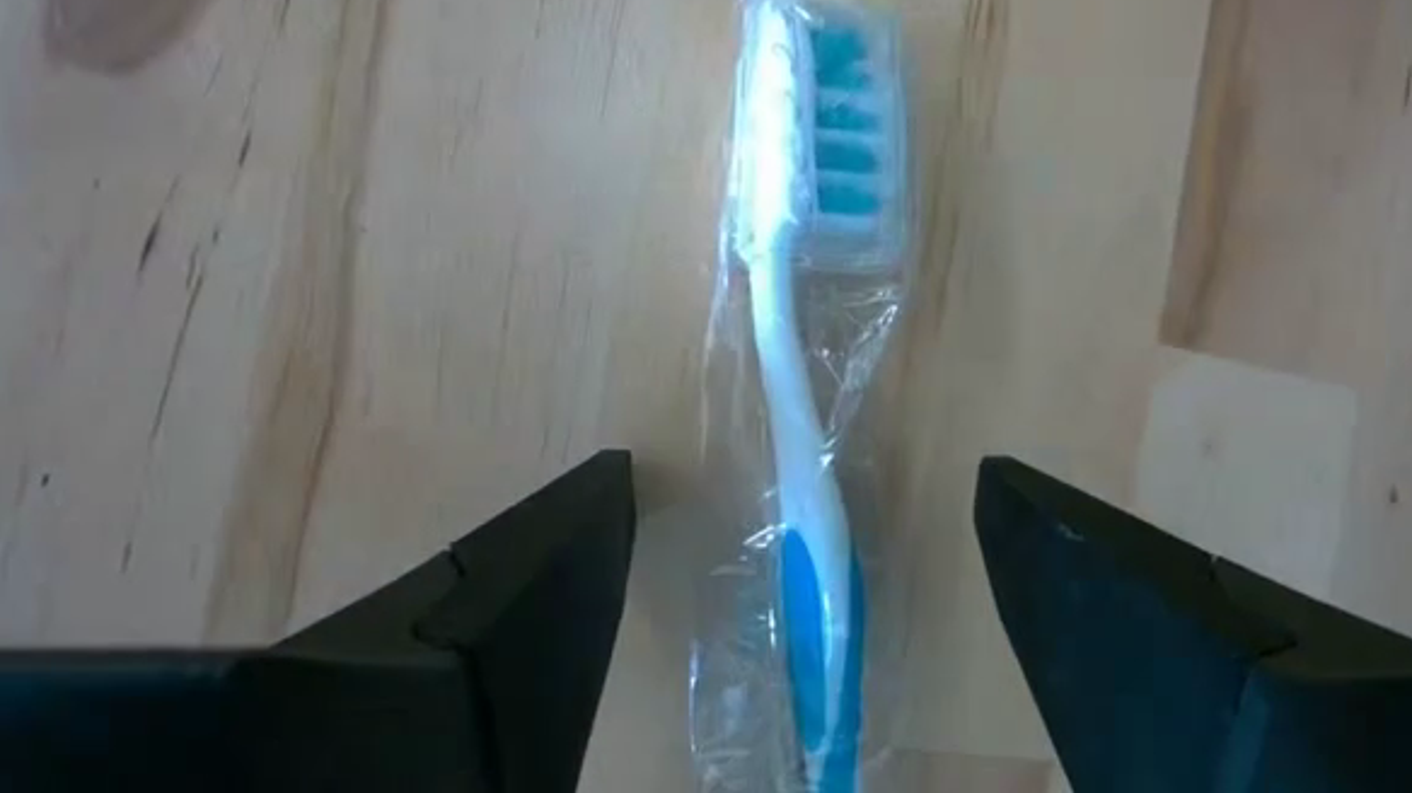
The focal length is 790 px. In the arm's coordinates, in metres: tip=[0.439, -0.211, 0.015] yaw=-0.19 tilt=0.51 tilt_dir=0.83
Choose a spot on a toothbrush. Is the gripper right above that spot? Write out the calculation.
Toothbrush: pixel (820, 139)
Where the gripper would land: (805, 500)
Offset right in the image ≈ -0.002 m
Offset up in the image ≈ 0.046 m
Image right, in the arm's axes = (cos(yaw), sin(yaw)) = (cos(-0.19), sin(-0.19)) = (0.982, -0.189)
Image up, in the arm's axes = (-sin(yaw), cos(yaw)) = (0.189, 0.982)
Move = offset right × image right + offset up × image up = -0.002 × (0.982, -0.189) + 0.046 × (0.189, 0.982) = (0.007, 0.046) m
Goal = tip + move = (0.439, -0.211) + (0.007, 0.046) = (0.446, -0.165) m
Length of the move = √(0.007² + 0.046²) = 0.047 m
Lined up (within 0.02 m)? 0.047 ≥ 0.02, so no
